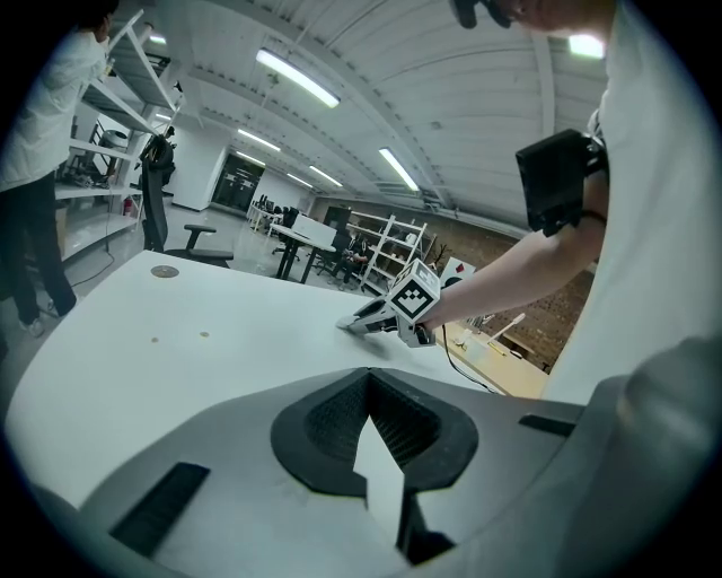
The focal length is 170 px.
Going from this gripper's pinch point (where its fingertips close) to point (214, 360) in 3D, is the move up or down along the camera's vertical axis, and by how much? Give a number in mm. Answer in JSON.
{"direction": "down", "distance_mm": 35}

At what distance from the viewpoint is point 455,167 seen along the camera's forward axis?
2.400m

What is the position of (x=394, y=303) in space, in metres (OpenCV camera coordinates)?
(0.047, 0.028, 0.278)

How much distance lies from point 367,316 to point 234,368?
0.798 ft

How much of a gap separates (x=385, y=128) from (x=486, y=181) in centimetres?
191.1

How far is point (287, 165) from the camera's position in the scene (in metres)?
4.873

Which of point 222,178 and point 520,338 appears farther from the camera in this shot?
point 222,178

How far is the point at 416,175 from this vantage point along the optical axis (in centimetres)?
326.2

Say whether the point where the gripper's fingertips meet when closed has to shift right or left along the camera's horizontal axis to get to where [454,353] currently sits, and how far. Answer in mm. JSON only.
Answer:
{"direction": "right", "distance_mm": 312}

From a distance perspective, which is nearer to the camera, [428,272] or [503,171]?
[428,272]

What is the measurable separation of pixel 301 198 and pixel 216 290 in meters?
6.255

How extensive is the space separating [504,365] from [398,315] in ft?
2.538

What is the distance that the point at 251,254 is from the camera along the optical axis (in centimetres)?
283.9

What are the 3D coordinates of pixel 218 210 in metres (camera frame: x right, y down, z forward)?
(-5.334, -2.736, 4.759)

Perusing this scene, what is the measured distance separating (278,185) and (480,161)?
588.3 centimetres

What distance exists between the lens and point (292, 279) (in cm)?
267.7

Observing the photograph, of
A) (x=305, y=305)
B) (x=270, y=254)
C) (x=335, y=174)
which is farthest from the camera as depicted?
(x=335, y=174)

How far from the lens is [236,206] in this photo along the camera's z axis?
4.962 meters

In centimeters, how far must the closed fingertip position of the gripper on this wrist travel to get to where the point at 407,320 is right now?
18.3

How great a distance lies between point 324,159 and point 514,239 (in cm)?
525.7

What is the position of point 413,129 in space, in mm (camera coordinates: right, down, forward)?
(711, -2329, 1957)

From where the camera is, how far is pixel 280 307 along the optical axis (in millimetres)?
334

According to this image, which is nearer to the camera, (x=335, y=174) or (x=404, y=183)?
(x=404, y=183)

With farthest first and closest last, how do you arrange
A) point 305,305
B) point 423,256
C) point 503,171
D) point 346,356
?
point 423,256 → point 503,171 → point 305,305 → point 346,356

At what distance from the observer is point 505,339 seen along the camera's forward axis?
2555 mm

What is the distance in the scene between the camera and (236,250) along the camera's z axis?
8.975ft

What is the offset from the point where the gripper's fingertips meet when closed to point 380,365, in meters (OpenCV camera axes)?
(0.021, 0.098, 0.197)
